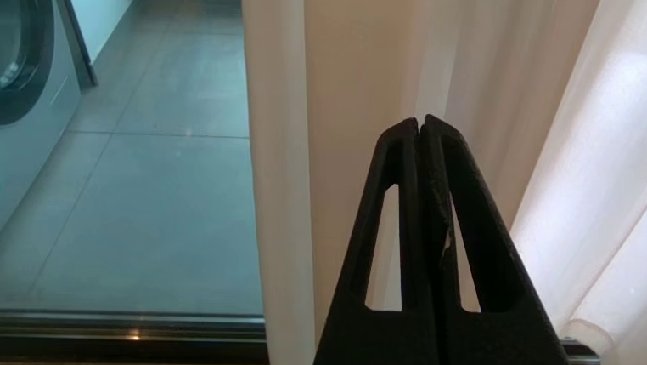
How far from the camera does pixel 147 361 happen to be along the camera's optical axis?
111.3 centimetres

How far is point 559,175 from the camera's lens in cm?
64.4

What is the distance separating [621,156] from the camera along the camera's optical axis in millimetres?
612

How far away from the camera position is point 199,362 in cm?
111.1

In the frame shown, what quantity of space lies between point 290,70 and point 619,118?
1.274ft

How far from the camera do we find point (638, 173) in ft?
2.05

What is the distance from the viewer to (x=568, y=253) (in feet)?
2.48

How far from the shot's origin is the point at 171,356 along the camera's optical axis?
1.11 meters

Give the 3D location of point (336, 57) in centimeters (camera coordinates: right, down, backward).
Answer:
(1.1, -9.8, -42.6)

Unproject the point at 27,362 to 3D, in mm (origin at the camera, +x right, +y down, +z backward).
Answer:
(-566, 346, -1120)

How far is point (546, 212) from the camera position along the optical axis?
27.61 inches

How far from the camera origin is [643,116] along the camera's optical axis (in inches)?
22.17

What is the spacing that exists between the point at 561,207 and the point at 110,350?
878 mm

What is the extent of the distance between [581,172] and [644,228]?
19.3 cm

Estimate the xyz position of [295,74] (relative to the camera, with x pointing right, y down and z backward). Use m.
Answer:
(-0.020, -0.084, -0.426)
